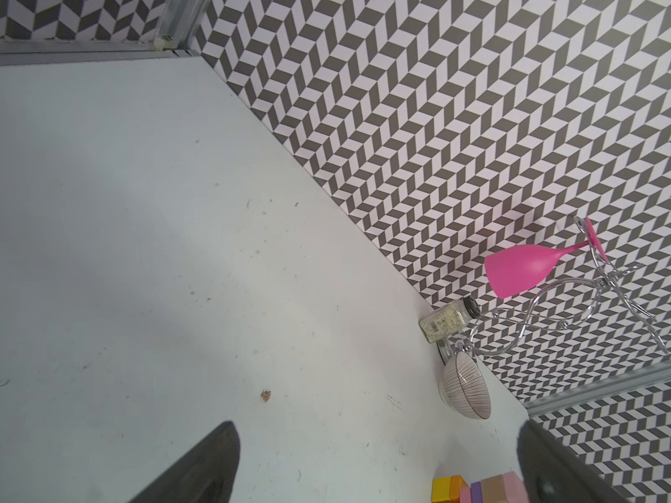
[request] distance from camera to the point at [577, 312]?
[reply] Roughly 23.9 inches from the viewpoint.
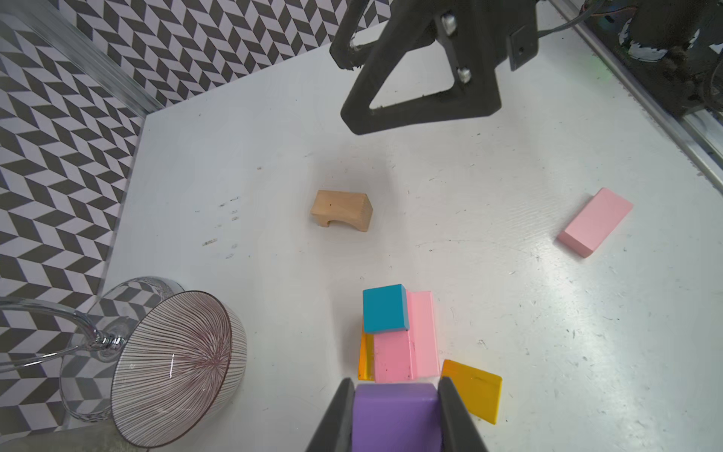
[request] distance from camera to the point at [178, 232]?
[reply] Roughly 14.0 inches from the viewpoint.
